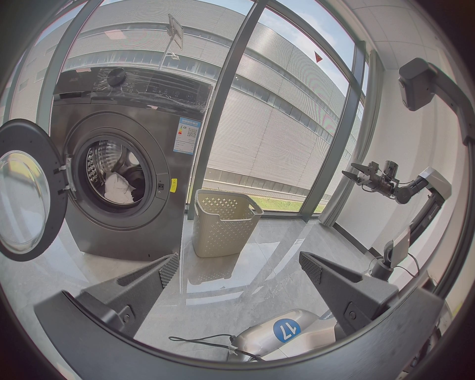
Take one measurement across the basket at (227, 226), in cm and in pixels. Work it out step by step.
Physical size ≈ 42.1 cm
Endpoints: (226, 255), (229, 192)
Apparent size = √((229 - 226)² + (255 - 192)²) = 63 px
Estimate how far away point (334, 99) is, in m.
1.086
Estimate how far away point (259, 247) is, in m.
0.958
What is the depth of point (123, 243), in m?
0.446
